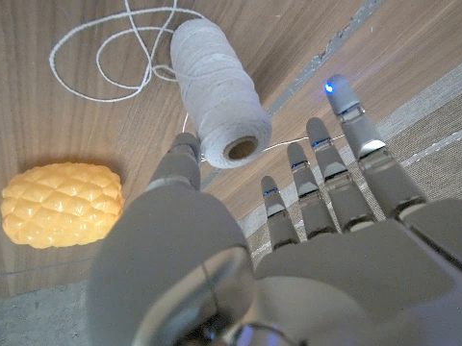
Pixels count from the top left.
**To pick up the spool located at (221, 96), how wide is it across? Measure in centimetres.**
approx. 4.9 centimetres

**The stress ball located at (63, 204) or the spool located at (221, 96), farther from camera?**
the stress ball

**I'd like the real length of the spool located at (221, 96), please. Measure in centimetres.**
approx. 10.5 centimetres

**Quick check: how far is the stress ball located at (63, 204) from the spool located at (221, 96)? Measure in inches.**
approx. 7.7 inches

